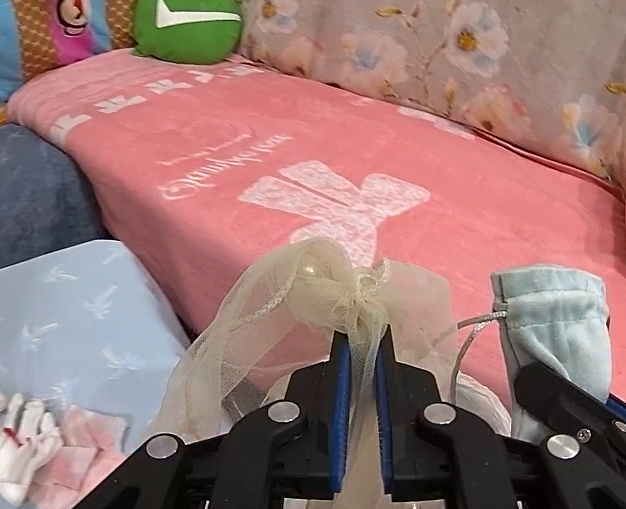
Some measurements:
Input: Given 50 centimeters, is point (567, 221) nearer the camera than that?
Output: no
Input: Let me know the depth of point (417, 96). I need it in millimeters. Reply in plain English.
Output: From the viewpoint of this photo, point (417, 96) is 943 millimeters away.
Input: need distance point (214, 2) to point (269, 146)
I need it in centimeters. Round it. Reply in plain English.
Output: distance from point (214, 2) to point (269, 146) is roughly 71 centimeters
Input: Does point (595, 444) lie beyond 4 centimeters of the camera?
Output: yes
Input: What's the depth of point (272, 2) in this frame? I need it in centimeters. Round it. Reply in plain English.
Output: Point (272, 2) lies at roughly 97 centimeters from the camera.
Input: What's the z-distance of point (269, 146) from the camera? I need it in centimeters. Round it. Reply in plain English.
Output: Measured from the camera, point (269, 146) is 69 centimeters away.
